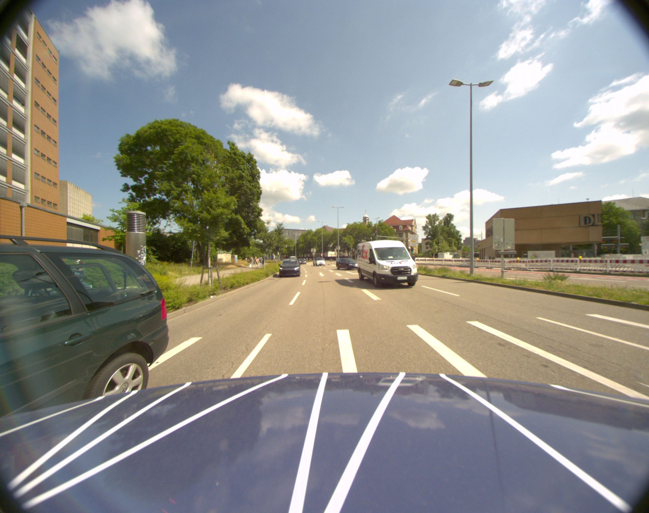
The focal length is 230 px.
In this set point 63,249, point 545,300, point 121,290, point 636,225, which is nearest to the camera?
point 121,290

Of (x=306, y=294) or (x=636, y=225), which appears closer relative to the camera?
(x=306, y=294)

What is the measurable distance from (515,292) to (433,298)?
3.64 meters

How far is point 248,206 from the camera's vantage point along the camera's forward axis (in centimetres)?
3152

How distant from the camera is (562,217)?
27306mm

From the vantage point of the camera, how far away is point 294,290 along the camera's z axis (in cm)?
1207

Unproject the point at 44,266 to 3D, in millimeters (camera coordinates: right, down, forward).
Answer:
(-2490, 67, 2015)

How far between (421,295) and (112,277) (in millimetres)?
9245

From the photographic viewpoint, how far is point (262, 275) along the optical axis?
17.5m

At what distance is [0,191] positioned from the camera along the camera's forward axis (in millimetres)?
28387

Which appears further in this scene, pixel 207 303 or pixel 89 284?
pixel 207 303

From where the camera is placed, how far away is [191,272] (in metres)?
20.1

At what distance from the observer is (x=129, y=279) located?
2.59 m

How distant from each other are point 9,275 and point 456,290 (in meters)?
11.9

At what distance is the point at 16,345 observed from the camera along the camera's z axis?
5.69 ft

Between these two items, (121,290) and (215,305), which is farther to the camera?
(215,305)

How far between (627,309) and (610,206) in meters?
119

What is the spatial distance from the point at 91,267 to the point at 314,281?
14.5 m

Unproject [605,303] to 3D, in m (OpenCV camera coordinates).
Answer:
(7.94, 1.26, 6.46)

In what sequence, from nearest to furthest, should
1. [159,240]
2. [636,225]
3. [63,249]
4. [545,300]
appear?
1. [545,300]
2. [63,249]
3. [159,240]
4. [636,225]

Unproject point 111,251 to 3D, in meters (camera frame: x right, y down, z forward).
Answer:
(-24.61, -0.87, 26.18)

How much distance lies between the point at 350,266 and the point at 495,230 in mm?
16855

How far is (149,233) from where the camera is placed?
17.4 m
